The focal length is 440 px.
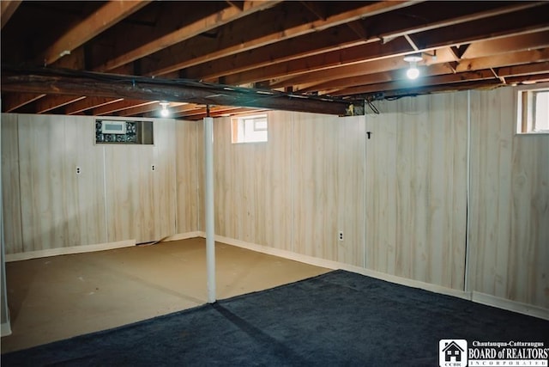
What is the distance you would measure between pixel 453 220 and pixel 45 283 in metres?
4.58

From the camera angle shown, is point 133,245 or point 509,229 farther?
point 133,245

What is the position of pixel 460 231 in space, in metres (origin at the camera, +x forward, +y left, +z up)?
(4.39, -1.86, -0.48)

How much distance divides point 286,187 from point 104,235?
3036 millimetres

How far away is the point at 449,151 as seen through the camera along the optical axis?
445cm

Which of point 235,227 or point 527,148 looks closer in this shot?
point 527,148

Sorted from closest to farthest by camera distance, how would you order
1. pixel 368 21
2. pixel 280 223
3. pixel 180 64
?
pixel 368 21
pixel 180 64
pixel 280 223

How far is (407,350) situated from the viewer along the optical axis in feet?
10.7

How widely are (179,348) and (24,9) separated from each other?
248 cm

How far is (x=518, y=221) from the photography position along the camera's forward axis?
398 cm

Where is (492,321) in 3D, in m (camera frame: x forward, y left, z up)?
(3.77, -1.88, -1.19)

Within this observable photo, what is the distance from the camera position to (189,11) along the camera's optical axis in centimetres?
243

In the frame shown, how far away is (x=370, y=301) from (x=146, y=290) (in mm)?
2379

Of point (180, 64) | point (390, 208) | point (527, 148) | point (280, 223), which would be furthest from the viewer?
point (280, 223)

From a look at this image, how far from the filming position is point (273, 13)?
255 cm

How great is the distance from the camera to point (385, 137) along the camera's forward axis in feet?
16.3

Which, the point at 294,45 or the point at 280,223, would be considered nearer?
the point at 294,45

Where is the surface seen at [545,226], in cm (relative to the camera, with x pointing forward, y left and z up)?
(382, -236, -37)

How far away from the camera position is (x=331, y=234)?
5594 millimetres

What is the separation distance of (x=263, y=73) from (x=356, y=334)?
7.45 ft

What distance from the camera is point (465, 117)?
4.31m

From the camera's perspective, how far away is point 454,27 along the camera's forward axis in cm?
264

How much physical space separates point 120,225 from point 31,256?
4.31 feet
